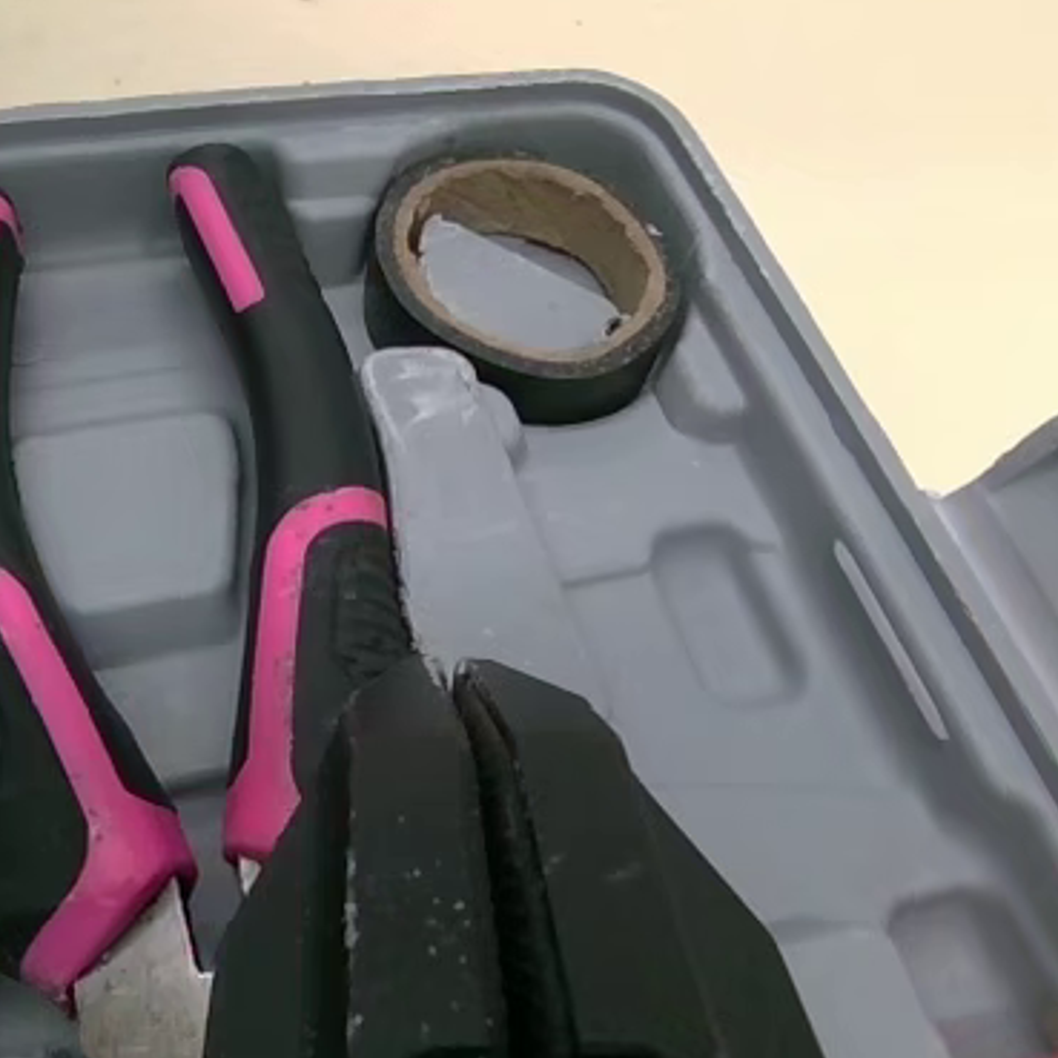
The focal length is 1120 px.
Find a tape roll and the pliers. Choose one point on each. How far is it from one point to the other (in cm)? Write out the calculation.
Tape roll: pixel (531, 199), depth ≈ 15.6 cm
Pliers: pixel (61, 870), depth ≈ 9.5 cm
Gap in the image plane ≈ 9.3 cm
Depth gap = 15.6 - 9.5 = 6.1 cm
Straight-line distance = sqrt(gap in the image plane^2 + depth gap^2) = sqrt(9.3^2 + 6.1^2) = 11.1 cm
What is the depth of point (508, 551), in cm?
12.4
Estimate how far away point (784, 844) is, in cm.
11.3
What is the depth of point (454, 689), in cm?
9.6
